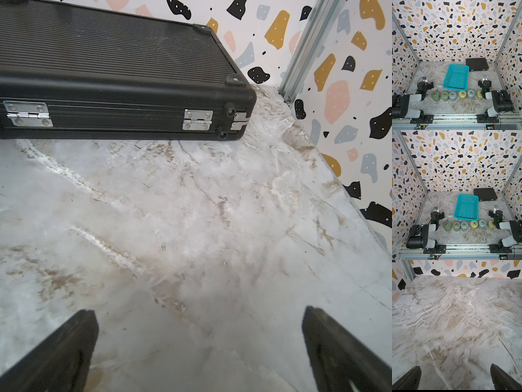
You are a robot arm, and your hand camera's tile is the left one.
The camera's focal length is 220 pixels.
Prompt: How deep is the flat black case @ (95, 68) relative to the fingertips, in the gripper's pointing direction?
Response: 0.180 metres

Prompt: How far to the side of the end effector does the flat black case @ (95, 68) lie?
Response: 0.105 metres to the left

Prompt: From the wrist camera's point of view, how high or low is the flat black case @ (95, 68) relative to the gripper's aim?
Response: 0.095 metres up

